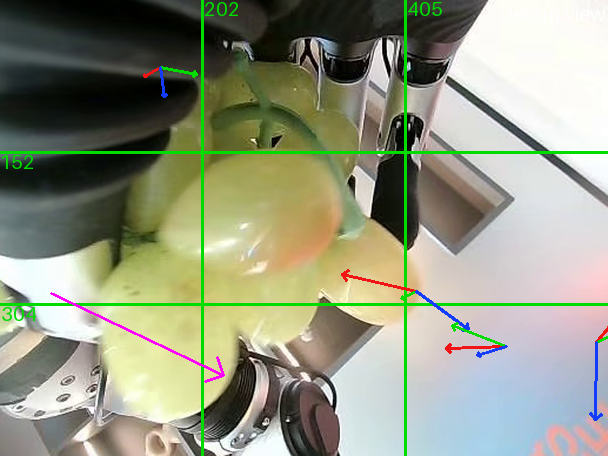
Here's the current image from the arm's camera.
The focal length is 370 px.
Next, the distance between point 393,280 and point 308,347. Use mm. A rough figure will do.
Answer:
1267mm
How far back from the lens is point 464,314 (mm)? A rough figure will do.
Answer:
1233mm
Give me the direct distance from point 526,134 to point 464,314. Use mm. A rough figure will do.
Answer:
690mm
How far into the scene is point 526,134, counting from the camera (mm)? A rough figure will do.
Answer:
1351mm
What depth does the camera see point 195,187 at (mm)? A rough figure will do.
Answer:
89mm
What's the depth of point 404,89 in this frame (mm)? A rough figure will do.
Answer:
121mm
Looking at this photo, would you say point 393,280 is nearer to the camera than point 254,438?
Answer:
Yes
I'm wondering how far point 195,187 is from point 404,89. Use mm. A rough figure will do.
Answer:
74mm
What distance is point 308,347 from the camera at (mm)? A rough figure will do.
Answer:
1294mm
